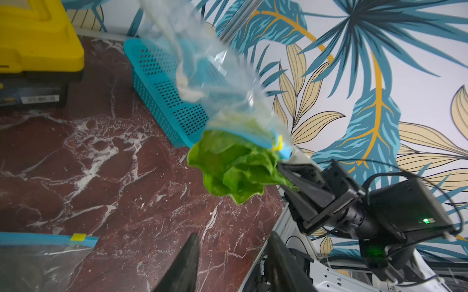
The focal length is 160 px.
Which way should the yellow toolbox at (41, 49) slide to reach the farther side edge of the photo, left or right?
right
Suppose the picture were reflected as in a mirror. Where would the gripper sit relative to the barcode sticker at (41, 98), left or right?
left
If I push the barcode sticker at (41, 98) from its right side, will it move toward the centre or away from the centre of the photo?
away from the centre
